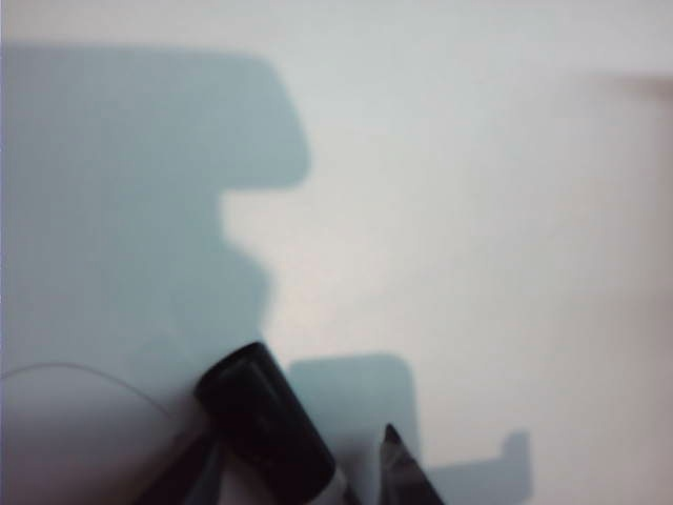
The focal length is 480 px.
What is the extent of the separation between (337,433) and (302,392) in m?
0.012

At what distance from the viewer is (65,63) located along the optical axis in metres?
0.086

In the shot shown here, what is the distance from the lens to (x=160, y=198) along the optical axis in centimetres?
9.1

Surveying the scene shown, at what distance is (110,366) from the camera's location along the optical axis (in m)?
0.091

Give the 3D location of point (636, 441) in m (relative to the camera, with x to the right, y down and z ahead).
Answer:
(0.073, 0.047, 0.119)

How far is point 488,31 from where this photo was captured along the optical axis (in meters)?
0.104

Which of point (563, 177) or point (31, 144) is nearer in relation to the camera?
point (31, 144)

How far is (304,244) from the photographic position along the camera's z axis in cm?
9.7

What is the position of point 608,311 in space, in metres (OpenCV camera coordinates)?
(0.063, 0.014, 0.115)

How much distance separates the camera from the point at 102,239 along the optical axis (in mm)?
89

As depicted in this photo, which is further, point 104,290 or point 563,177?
point 563,177

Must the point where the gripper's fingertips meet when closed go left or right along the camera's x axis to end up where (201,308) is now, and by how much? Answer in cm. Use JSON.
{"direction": "left", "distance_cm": 1.9}

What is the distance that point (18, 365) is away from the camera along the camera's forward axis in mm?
87

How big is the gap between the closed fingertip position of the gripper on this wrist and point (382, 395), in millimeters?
21

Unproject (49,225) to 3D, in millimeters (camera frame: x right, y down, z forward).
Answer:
(-54, -5, 87)

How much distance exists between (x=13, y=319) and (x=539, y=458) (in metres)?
0.115

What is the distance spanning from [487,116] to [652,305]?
0.206 feet

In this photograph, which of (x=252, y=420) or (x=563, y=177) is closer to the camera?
(x=252, y=420)

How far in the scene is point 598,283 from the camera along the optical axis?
0.114 meters

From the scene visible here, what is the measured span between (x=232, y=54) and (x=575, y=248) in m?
0.086

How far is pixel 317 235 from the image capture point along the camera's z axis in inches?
3.86

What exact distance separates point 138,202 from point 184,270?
0.050ft

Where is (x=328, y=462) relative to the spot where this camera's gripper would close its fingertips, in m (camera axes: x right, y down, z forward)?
(0.006, 0.002, -0.003)

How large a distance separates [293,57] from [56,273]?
0.199 feet
